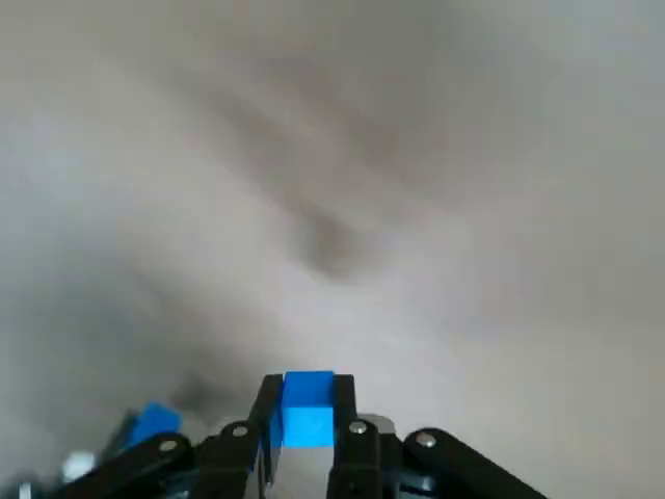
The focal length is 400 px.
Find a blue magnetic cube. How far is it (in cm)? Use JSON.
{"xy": [308, 418], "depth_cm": 13.2}
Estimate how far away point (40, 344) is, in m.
0.241
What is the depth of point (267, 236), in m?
0.208
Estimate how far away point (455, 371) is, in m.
0.223
